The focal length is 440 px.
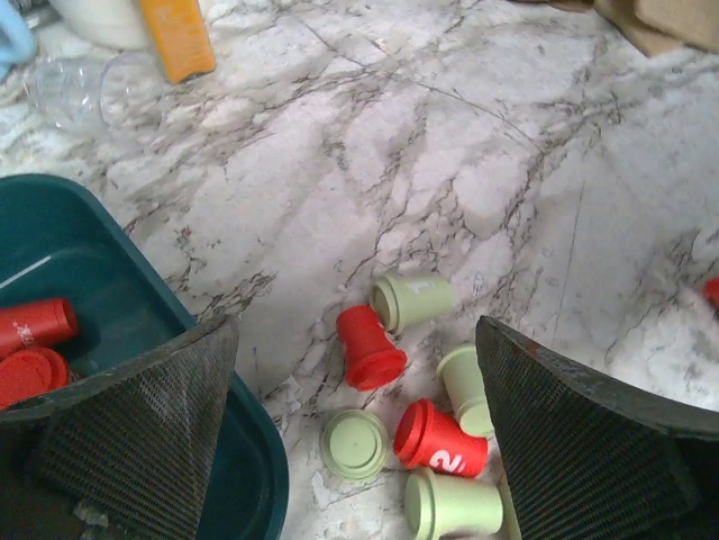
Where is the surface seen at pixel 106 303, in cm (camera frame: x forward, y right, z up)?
(26.9, -15.6, -1.9)

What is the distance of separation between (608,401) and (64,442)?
0.290 ft

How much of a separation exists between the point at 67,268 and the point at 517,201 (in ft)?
1.013

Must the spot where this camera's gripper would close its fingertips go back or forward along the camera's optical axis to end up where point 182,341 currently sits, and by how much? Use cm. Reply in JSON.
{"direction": "back", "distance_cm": 3.4}

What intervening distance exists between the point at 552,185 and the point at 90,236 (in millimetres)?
322

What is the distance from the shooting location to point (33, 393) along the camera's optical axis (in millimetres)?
209

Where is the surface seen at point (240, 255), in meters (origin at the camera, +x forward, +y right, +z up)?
(0.294, -0.079, 0.011)

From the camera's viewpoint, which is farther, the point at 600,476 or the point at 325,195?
the point at 325,195

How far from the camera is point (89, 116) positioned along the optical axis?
0.337m

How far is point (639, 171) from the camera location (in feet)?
1.115

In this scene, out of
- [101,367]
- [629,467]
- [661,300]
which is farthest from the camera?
[661,300]

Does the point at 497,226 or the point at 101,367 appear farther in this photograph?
the point at 497,226

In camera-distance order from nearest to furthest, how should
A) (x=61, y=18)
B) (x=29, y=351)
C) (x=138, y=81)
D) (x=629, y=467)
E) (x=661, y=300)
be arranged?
1. (x=629, y=467)
2. (x=29, y=351)
3. (x=661, y=300)
4. (x=138, y=81)
5. (x=61, y=18)

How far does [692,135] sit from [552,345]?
23.4 centimetres

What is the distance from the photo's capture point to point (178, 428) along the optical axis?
0.338ft

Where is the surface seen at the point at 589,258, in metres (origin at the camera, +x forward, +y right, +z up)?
(0.305, 0.161, 0.010)

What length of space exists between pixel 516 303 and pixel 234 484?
7.91 inches

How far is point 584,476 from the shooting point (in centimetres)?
7.5

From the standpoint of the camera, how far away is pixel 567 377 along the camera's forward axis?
0.090m

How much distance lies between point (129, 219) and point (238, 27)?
207mm

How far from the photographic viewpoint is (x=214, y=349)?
0.127 meters

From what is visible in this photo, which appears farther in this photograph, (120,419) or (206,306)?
(206,306)

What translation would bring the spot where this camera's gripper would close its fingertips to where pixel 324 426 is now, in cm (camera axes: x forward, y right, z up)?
(10.0, -1.4, -7.0)

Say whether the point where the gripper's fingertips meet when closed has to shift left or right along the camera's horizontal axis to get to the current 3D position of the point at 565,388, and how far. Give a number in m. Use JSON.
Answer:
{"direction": "right", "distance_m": 0.046}

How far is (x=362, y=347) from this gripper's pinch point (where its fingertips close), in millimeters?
95

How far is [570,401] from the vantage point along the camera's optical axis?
0.081 m

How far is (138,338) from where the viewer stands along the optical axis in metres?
0.261
